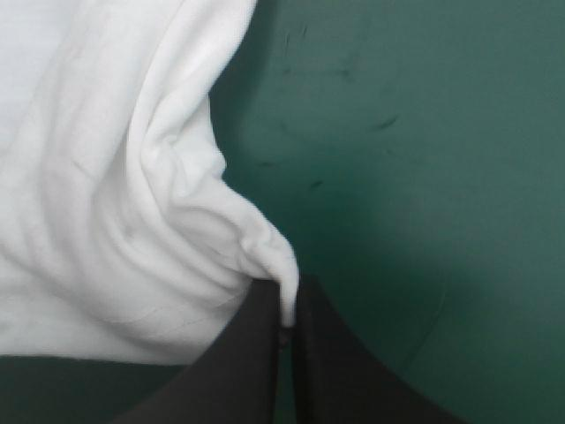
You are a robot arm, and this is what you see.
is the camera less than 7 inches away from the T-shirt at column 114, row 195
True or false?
True.

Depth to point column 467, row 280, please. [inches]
Approximately 5.7 inches.

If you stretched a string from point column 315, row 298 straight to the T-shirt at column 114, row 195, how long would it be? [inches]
Approximately 2.4 inches.

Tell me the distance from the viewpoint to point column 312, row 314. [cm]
Approximately 9.5 centimetres.

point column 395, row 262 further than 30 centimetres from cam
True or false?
False.

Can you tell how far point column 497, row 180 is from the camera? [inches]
Approximately 5.4 inches.

